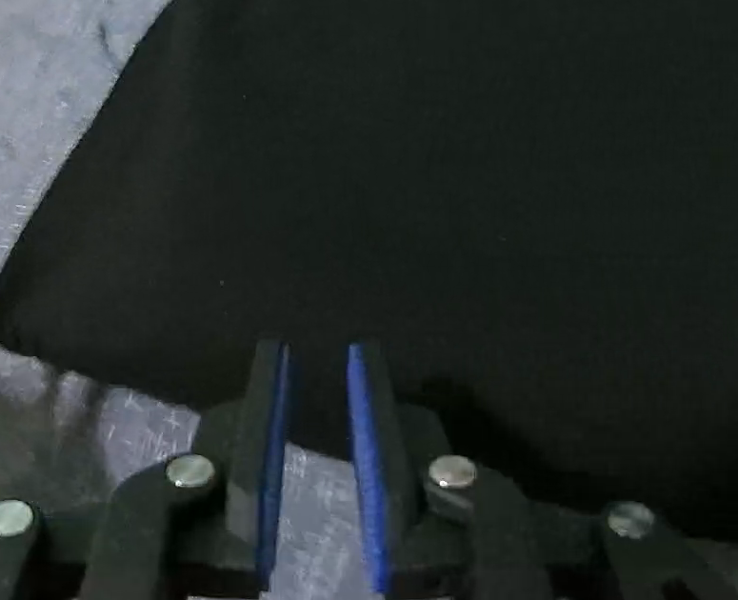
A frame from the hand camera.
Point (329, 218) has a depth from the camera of twenty-one centimetres.
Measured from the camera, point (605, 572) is seven centimetres away.
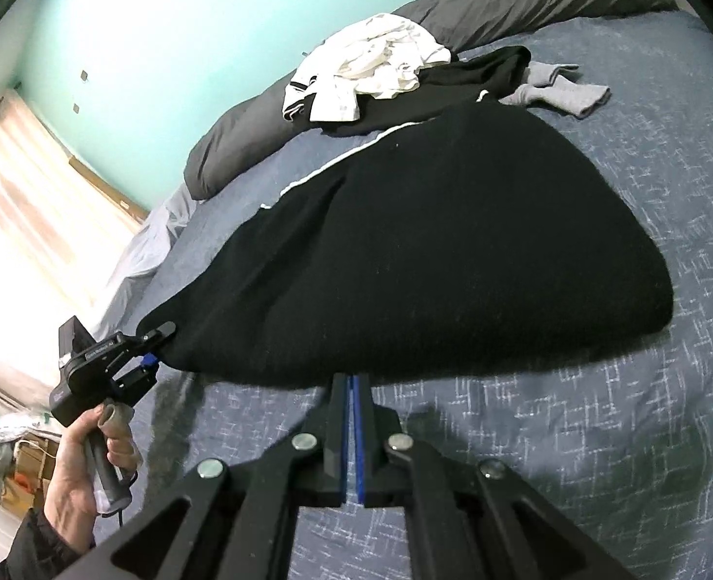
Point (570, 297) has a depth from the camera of eleven centimetres.
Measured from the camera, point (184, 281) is sixty-one centimetres away.
